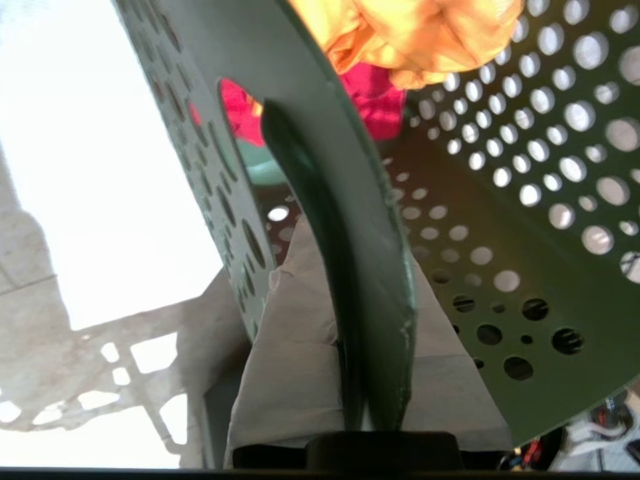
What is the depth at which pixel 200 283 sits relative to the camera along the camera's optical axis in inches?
20.90

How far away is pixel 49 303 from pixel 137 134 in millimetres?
215

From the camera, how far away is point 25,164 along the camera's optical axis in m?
0.40

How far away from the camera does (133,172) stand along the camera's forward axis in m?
0.44

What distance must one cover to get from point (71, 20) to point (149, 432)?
52.1 cm

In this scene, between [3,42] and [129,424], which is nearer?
[3,42]

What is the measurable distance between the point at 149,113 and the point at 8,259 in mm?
210

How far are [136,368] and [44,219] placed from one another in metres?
0.23

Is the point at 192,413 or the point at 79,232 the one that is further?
the point at 192,413

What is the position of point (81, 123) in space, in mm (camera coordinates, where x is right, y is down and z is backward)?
(-230, -113, -404)

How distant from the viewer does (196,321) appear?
1.805ft

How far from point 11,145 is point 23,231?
88 millimetres

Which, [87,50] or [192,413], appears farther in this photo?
[192,413]

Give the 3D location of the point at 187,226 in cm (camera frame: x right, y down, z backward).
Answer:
(-15.3, -1.6, -49.2)

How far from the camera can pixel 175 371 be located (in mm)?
570

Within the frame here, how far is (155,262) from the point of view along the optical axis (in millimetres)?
495

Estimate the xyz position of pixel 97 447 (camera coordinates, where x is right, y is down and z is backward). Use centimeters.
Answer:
(-30.7, 28.6, -57.2)

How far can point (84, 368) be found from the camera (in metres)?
0.52

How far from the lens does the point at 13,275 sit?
1.429 feet

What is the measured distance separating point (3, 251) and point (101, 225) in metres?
0.10

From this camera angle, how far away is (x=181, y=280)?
0.52 meters
